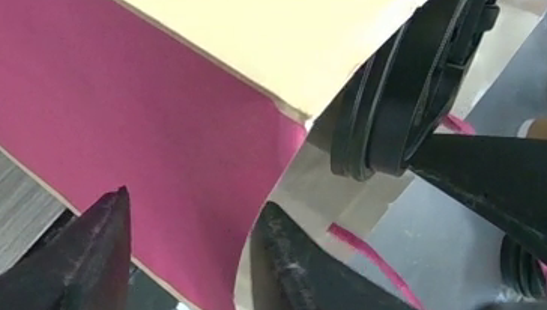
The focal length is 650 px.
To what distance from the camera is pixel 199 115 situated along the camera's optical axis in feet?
0.375

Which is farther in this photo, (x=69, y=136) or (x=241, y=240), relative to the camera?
(x=69, y=136)

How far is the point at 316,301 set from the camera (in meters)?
0.086

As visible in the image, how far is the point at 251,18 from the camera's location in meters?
0.107

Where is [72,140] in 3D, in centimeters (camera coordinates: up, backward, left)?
(0.4, -15.8, 5.0)

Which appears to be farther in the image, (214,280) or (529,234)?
(529,234)

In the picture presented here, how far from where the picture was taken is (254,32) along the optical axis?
0.346ft

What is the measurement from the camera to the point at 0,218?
0.354 meters

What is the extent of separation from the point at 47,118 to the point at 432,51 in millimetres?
97

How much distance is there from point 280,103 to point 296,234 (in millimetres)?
29

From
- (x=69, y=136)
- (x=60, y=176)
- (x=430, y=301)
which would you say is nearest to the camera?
(x=69, y=136)

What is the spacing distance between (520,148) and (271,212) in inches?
5.14

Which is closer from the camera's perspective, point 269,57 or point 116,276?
point 269,57

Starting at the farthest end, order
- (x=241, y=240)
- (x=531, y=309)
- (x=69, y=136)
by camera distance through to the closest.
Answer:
(x=69, y=136)
(x=241, y=240)
(x=531, y=309)

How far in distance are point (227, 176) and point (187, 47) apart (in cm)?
2.7

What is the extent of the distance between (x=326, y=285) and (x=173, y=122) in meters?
0.046

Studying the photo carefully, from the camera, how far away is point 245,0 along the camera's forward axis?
0.360 feet

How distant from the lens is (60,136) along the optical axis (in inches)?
6.32

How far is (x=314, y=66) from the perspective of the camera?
10.2 centimetres

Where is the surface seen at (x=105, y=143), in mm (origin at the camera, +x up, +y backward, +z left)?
(3, -146, 39)

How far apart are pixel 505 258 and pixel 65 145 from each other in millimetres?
691

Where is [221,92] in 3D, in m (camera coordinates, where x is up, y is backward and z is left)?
(0.010, -0.106, 0.009)

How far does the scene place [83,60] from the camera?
12.9 centimetres
